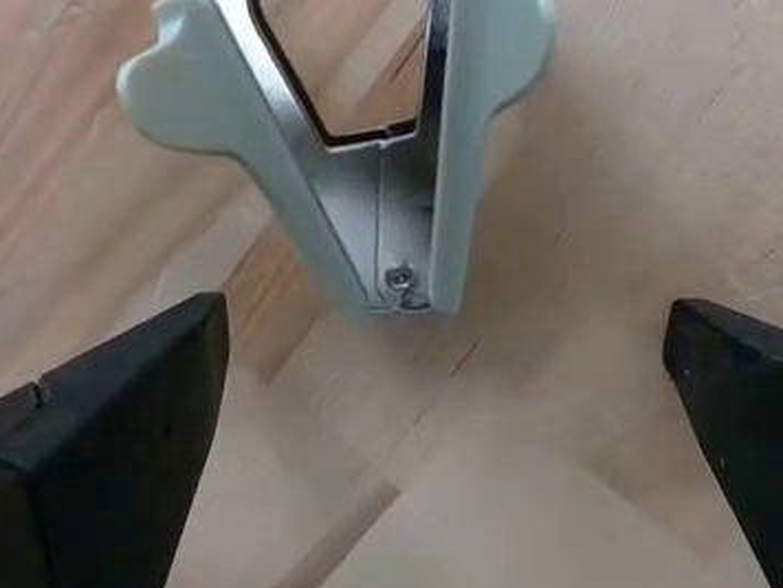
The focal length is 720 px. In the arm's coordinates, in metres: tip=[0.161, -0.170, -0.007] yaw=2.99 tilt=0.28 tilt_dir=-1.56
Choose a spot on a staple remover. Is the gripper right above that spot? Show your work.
Staple remover: pixel (353, 199)
Going straight down, the gripper lands at: (448, 328)
Error right in the image ≈ -0.013 m
Error up in the image ≈ 0.021 m
Image right, in the arm's axes = (cos(yaw), sin(yaw)) = (cos(2.99), sin(2.99)) = (-0.989, 0.151)
Image up, in the arm's axes = (-sin(yaw), cos(yaw)) = (-0.151, -0.989)
Move = error right × image right + error up × image up = -0.013 × (-0.989, 0.151) + 0.021 × (-0.151, -0.989) = (0.010, -0.023) m
Goal = tip + move = (0.161, -0.170) + (0.010, -0.023) = (0.171, -0.193) m
Length of the move = √(0.010² + (-0.023)²) = 0.025 m
Lined up (within 0.02 m)? 0.025 ≥ 0.02, so no
